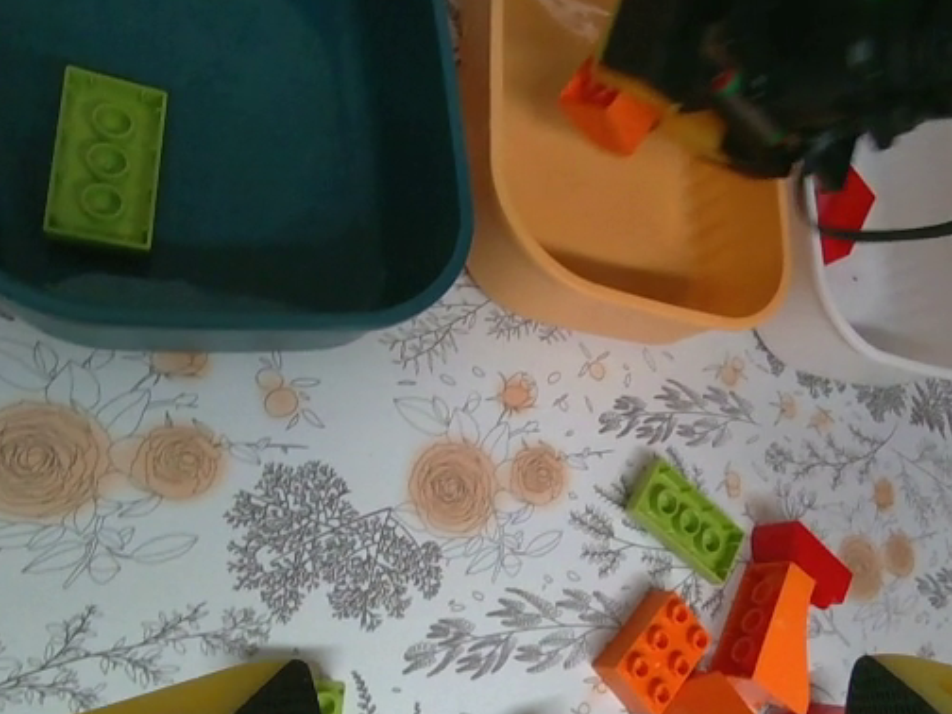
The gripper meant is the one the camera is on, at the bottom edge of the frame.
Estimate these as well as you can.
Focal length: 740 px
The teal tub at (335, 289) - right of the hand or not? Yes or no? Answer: No.
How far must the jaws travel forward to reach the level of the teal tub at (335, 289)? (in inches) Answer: About 8.9 inches.
